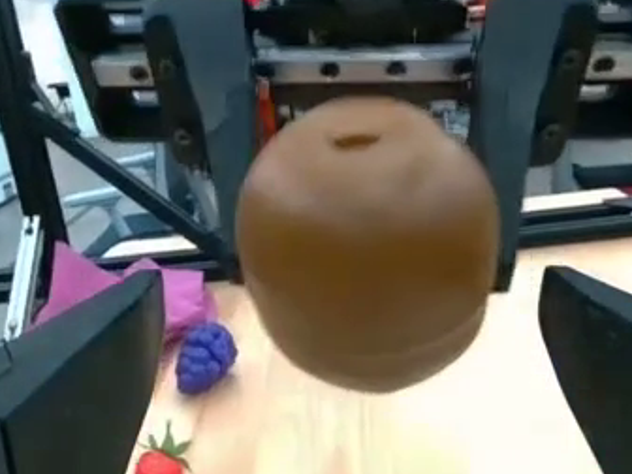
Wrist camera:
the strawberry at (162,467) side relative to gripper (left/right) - left
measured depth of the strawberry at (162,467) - 38.9 cm
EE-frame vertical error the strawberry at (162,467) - 24.7 cm down
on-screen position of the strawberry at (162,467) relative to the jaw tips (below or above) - below
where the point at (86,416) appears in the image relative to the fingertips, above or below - below
